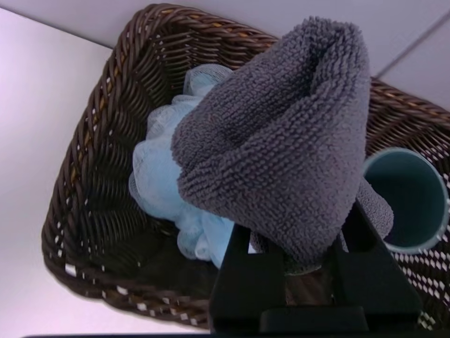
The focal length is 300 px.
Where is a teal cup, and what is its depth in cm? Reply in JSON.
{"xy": [401, 175], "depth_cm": 24.2}
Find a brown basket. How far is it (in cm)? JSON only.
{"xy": [114, 257], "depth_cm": 19.4}
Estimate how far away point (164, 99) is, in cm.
26.2
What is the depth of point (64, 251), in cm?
17.1
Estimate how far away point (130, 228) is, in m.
0.234
